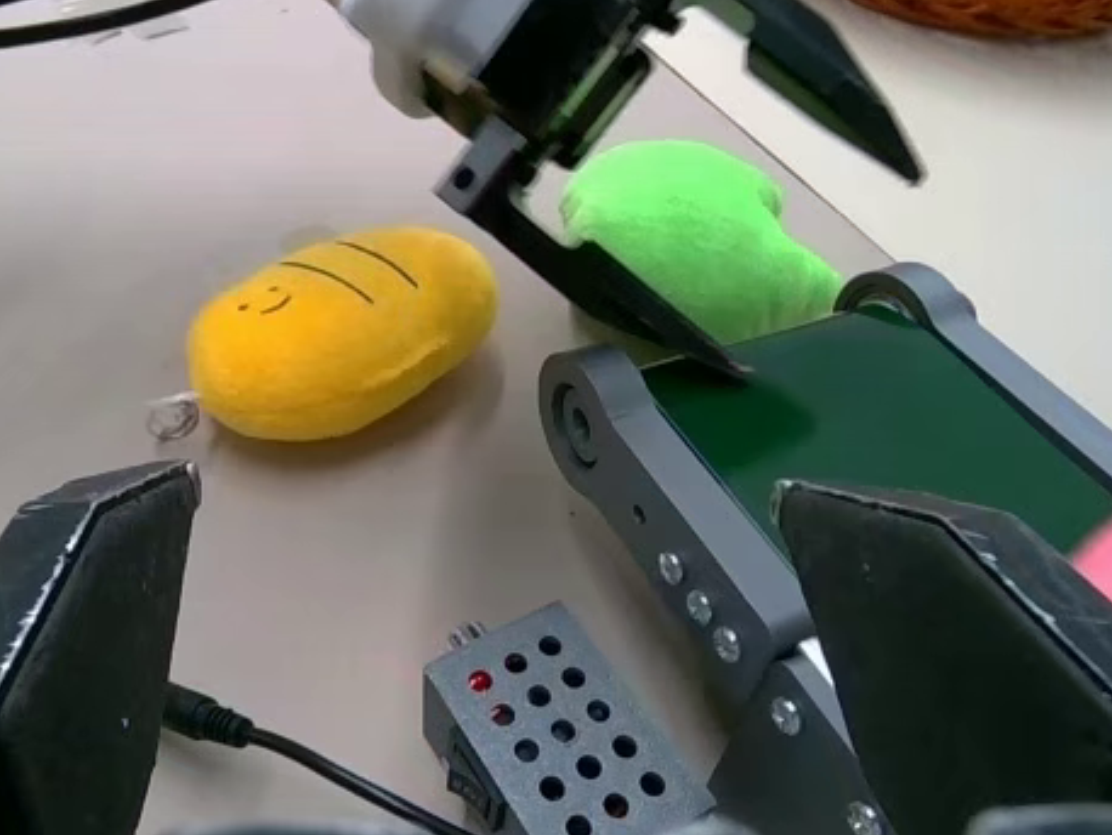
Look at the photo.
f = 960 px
Need the toy seen at (321, 343)'s length. Use cm. No need to be exact. Number only.
10
How far back from the lens is the toy seen at (321, 343) (cm)? No need to be exact. Number only.
29
